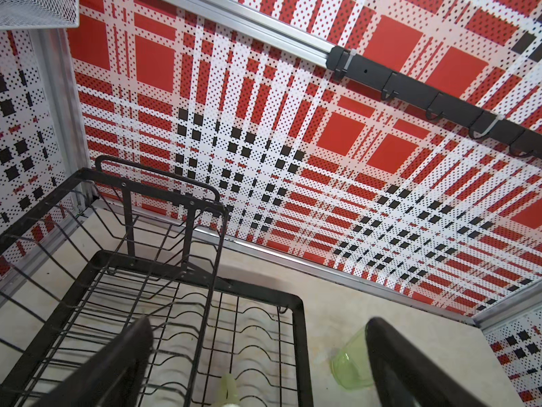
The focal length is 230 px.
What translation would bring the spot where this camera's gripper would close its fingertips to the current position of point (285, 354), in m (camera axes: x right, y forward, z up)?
(0.033, 0.366, -0.233)

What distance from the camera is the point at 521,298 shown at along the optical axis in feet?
2.220

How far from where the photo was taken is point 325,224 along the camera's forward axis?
62.2cm

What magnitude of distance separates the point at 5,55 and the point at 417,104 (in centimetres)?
63.8

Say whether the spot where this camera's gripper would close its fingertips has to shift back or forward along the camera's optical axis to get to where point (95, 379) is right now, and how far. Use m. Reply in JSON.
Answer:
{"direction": "back", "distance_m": 0.031}

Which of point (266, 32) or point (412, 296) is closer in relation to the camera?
point (266, 32)

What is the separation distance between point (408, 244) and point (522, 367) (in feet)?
1.430

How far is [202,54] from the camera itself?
38.1 cm

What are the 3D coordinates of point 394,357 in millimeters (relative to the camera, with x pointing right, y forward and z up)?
(40, 78, -47)

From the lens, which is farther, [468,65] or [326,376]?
[326,376]

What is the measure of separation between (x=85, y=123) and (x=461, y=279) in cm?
103.0

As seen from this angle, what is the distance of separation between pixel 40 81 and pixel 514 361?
127.5cm

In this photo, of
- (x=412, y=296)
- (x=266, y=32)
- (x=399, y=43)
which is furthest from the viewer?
(x=412, y=296)

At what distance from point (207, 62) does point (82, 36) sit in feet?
0.717

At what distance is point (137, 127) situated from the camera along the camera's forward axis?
470 mm

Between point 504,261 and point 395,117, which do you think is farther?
point 504,261

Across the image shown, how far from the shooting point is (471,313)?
0.751 metres

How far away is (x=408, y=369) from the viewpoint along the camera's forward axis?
7.1cm

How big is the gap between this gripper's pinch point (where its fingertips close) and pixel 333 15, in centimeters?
40.8

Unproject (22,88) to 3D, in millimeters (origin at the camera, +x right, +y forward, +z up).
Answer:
(-416, 355, 181)

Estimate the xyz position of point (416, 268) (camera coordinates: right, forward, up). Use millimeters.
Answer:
(417, 689, -174)

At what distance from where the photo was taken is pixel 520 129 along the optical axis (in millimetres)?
390

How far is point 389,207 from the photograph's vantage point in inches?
22.41

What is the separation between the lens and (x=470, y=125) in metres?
0.391

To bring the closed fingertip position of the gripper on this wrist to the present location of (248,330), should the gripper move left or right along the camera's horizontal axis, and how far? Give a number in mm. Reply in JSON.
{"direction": "left", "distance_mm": 40}

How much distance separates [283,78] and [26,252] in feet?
2.037

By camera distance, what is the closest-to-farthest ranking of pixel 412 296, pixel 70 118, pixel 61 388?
pixel 61 388 < pixel 70 118 < pixel 412 296
